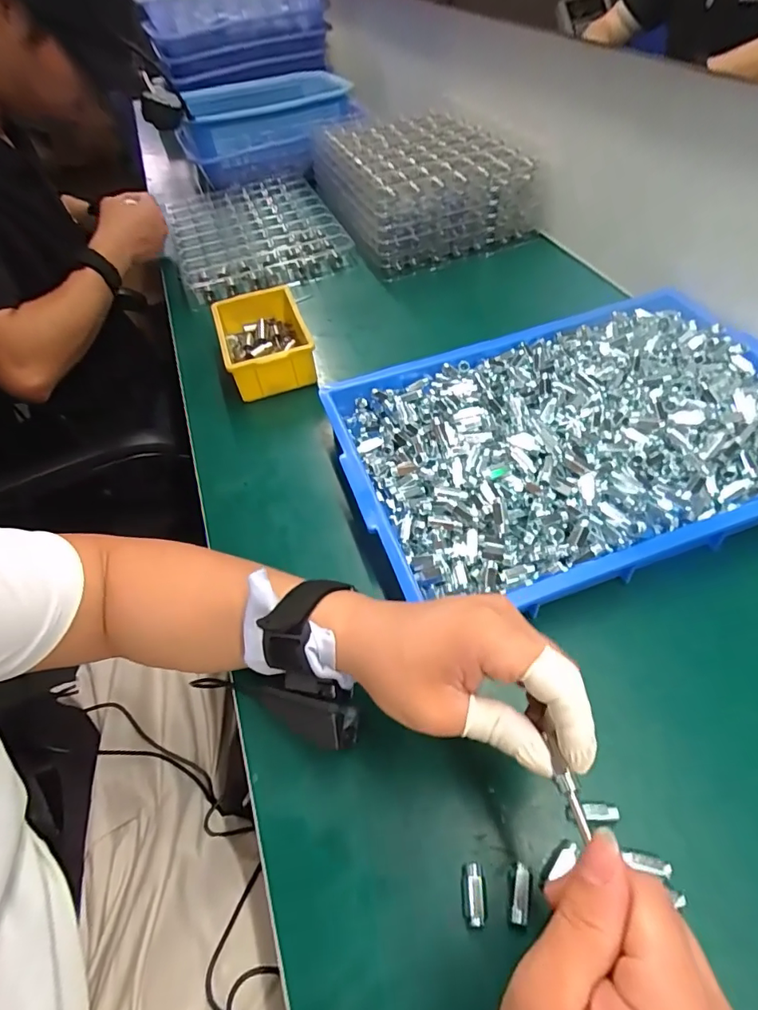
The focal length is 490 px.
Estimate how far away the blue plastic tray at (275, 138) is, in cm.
95.8
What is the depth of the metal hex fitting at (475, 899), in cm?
27.6
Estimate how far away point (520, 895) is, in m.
0.271
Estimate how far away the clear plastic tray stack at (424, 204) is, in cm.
79.6
